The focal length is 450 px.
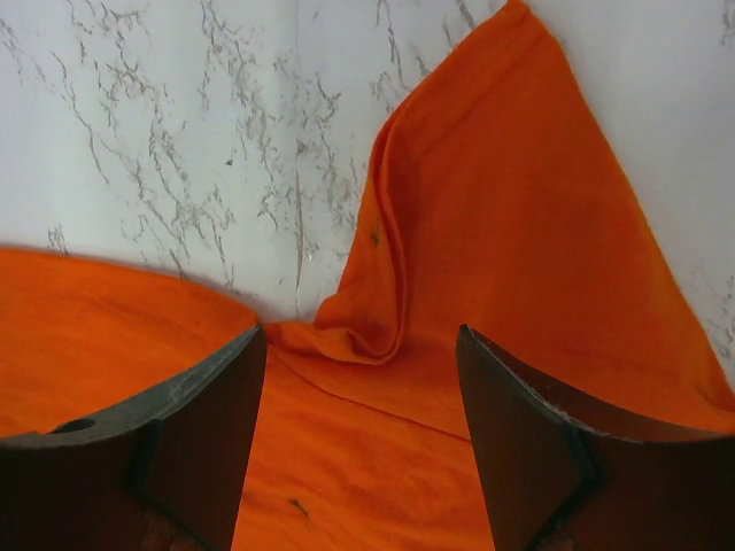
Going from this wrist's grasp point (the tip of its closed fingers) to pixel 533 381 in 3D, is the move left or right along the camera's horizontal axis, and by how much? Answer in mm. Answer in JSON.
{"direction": "right", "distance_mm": 38}

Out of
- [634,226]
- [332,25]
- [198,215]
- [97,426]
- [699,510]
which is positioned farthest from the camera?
[198,215]

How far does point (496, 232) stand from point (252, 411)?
0.11 metres

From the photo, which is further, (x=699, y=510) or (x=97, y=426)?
(x=97, y=426)

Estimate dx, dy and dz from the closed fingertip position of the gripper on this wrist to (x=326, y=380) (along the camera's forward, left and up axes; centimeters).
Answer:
(4.4, 1.5, -2.4)

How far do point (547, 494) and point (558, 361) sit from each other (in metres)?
0.10

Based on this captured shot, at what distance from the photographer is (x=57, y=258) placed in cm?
24.9

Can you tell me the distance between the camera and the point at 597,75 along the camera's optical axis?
150 mm

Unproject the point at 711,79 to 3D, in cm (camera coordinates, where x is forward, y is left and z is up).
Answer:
(14.0, -10.9, 6.2)

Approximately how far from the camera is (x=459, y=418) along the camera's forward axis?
0.18 meters

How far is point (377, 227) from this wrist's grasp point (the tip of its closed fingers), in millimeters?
48

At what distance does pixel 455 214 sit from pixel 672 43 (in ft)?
0.28

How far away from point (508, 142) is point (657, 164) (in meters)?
0.05

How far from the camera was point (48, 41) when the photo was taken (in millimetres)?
223

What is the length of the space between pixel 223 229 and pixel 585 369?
165mm

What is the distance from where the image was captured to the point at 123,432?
0.07m

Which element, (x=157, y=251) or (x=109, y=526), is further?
(x=157, y=251)

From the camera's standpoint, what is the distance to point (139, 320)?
238mm

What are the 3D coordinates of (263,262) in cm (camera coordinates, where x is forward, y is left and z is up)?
(20.8, 4.7, 0.7)

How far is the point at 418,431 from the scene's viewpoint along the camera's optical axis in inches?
7.57

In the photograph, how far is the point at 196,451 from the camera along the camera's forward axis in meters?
0.09

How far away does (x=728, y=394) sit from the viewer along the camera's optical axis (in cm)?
14.9

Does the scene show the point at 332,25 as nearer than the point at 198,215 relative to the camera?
Yes

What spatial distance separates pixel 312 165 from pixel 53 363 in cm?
20.9

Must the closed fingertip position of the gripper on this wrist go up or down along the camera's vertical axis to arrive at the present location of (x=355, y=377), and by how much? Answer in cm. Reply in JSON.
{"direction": "down", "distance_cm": 2.1}

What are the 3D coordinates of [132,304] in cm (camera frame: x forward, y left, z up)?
(23.7, 12.4, -1.5)

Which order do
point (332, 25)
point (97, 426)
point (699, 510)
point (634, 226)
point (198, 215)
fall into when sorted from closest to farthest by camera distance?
point (699, 510)
point (97, 426)
point (634, 226)
point (332, 25)
point (198, 215)
